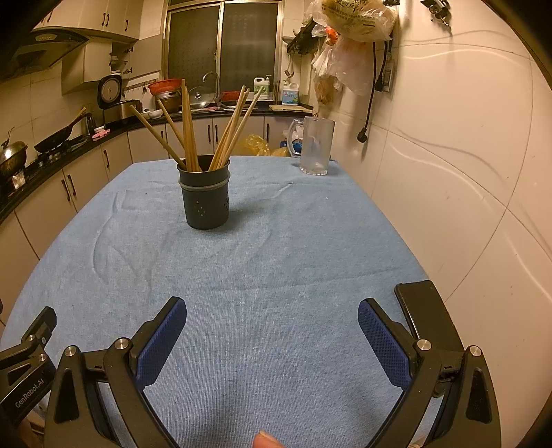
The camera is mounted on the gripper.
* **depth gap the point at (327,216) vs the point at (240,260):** 10.0 centimeters
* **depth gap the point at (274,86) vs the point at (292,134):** 105.3 centimeters
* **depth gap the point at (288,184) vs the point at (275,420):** 34.0 centimeters
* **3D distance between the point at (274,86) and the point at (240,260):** 192.1 centimeters
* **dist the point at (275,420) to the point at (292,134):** 58.7 centimeters
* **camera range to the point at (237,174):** 50.0 centimeters
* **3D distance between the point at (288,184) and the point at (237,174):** 13.0 centimeters
